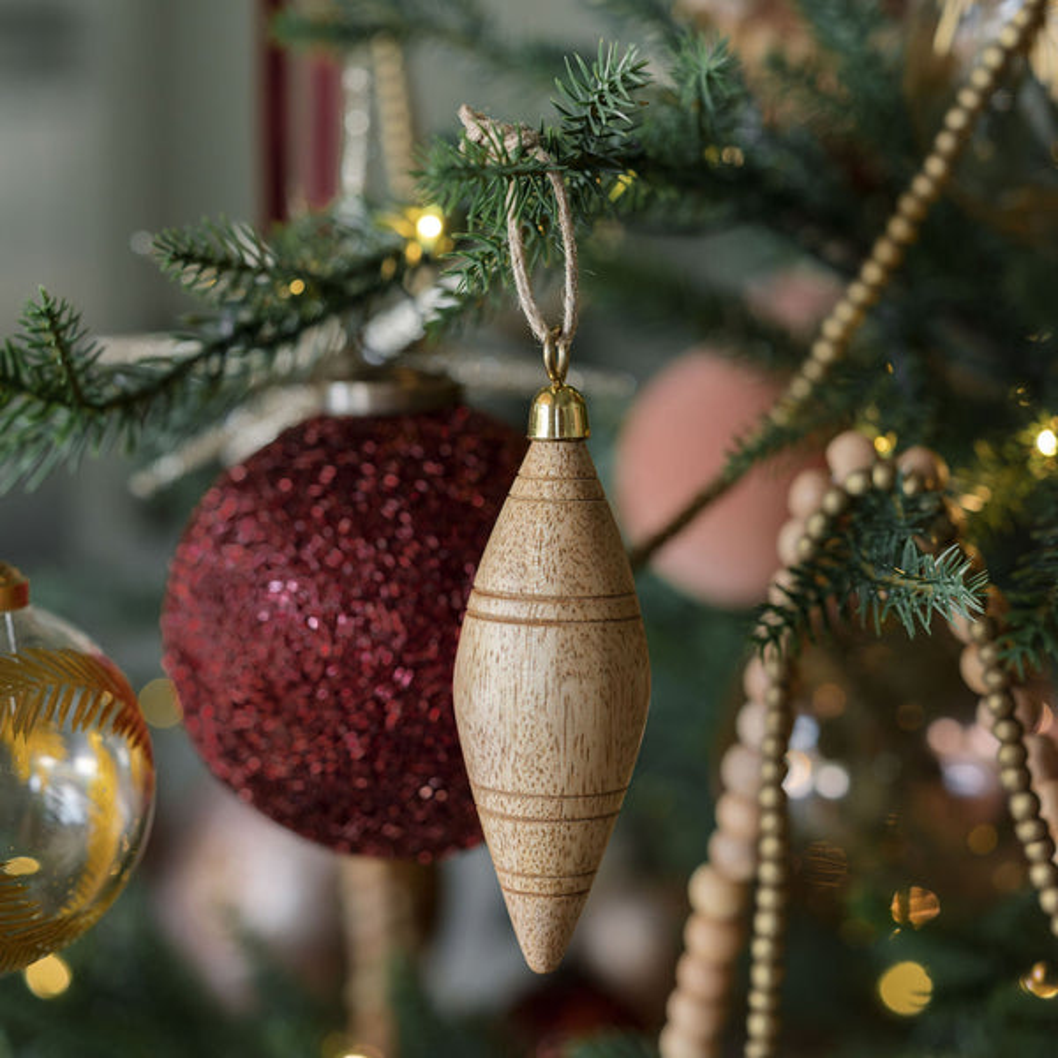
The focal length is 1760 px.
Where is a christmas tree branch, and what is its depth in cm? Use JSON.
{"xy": [875, 573], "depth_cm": 36.0}
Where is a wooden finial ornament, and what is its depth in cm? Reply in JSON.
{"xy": [552, 669], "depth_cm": 31.5}
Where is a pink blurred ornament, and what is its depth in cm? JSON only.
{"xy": [692, 459], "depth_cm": 55.7}
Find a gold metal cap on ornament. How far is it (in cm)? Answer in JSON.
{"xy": [558, 415], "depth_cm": 32.4}
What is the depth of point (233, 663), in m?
0.369
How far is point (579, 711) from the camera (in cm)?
31.7
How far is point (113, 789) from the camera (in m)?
0.363
